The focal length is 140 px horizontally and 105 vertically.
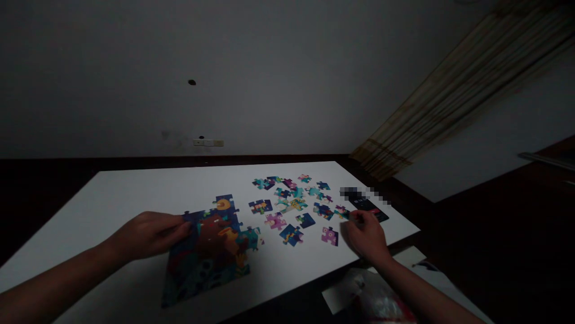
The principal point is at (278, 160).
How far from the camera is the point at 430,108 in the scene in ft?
4.525

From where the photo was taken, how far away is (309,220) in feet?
1.288

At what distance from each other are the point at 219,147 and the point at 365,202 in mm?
1306

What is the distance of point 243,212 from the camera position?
1.224ft

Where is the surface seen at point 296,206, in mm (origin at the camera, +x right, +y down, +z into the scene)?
(54, 186, 426)

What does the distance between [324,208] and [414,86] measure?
2.062 m

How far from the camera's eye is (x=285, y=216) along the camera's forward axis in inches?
15.25

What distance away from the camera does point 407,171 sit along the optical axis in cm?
163.9

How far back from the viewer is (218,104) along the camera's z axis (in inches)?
51.32

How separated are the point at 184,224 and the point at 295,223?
25.8 cm

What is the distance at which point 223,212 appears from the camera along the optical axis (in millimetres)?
365

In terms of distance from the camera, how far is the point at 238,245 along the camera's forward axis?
11.85 inches

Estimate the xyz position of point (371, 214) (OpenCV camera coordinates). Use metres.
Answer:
(0.253, 0.193, 0.376)

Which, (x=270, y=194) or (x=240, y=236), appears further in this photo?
(x=270, y=194)

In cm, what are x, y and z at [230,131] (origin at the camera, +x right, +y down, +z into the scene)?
(-49.1, -38.9, 141.1)

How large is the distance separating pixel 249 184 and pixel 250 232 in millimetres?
186

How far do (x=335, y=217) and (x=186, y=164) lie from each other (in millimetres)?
1336

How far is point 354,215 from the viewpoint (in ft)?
1.314

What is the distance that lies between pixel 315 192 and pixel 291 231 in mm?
198
